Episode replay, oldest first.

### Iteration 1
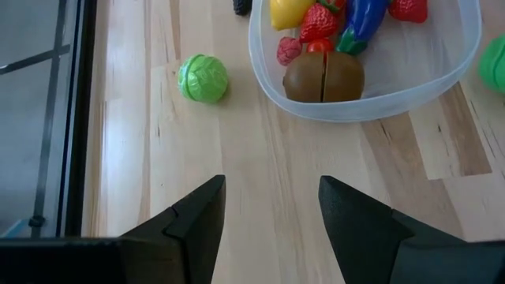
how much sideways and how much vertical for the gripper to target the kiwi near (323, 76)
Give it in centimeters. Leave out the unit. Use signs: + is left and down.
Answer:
(-4.4, -3.7)
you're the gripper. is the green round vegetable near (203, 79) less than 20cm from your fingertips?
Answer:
Yes

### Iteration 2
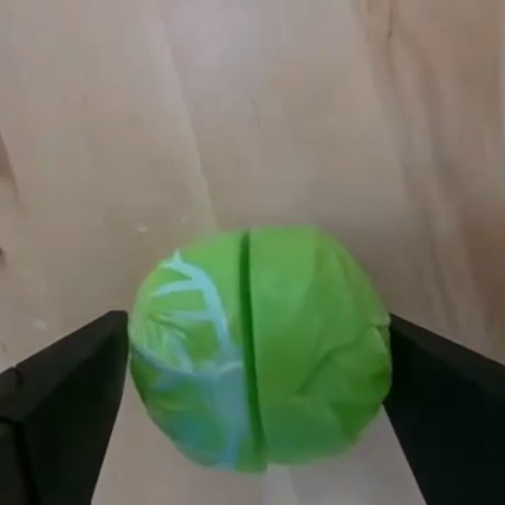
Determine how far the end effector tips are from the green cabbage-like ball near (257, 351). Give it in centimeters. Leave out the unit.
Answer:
3.2

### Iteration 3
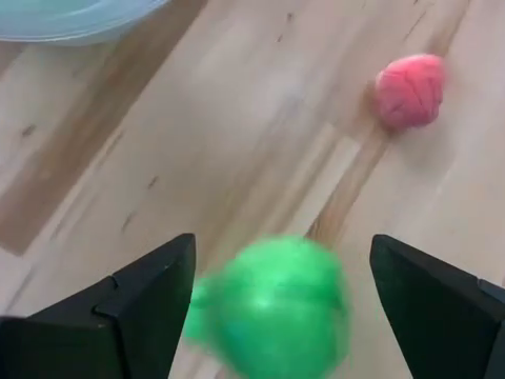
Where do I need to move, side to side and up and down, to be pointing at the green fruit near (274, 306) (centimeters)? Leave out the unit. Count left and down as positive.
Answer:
(0.6, 1.7)
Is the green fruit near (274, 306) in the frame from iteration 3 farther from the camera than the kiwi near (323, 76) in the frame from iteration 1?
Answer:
No
